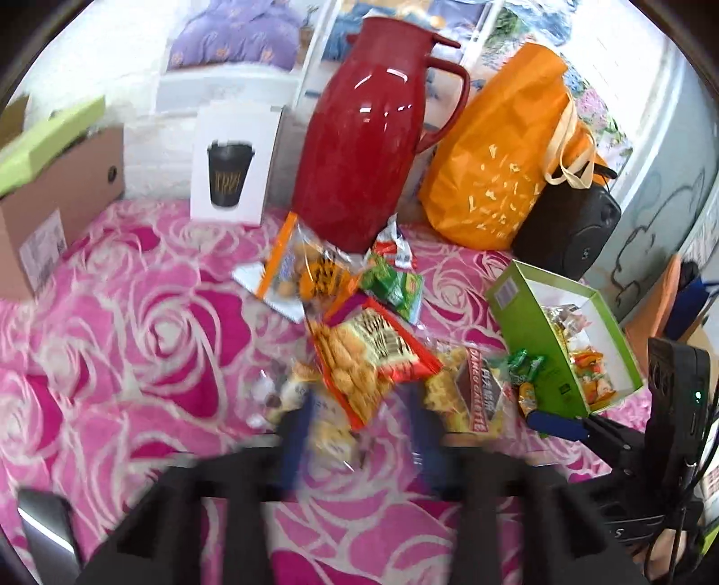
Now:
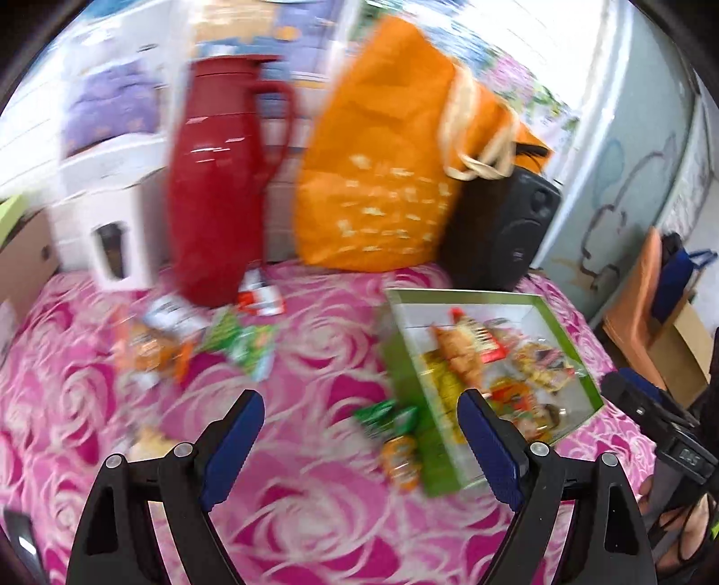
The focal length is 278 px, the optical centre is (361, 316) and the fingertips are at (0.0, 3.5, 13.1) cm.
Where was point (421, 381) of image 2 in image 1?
[554, 334]
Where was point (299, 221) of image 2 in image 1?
[441, 189]
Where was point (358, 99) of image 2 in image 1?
[510, 102]
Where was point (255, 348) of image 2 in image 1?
[406, 292]
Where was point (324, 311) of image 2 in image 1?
[446, 273]
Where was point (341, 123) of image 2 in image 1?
[494, 116]
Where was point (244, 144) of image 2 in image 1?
[411, 108]
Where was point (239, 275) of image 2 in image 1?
[377, 226]
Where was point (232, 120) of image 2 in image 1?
[405, 84]
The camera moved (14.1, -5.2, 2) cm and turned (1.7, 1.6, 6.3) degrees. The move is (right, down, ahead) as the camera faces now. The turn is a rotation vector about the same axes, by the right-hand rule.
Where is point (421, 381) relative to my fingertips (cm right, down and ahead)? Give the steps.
Match in image 1: (554, 334)
Lens distortion: too large to triangulate
Estimated depth ≈ 22.8 cm
Right of the camera ≈ 5.1 cm
Down from the camera ≈ 5.6 cm
Offset = (right, down, depth) − fingertips = (5.1, 5.6, 22.8) − (0.0, 3.5, 13.1) = (5.1, 2.1, 9.7) cm
Between the fingers? no
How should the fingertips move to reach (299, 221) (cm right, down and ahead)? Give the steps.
Match in image 1: (441, 189)
Lens distortion: too large to triangulate
Estimated depth ≈ 30.2 cm
Right of the camera ≈ -7.1 cm
Down from the camera ≈ -11.0 cm
Offset = (right, down, depth) − fingertips = (-7.1, -11.0, 30.2) − (0.0, 3.5, 13.1) = (-7.1, -14.5, 17.1) cm
Between the fingers? no
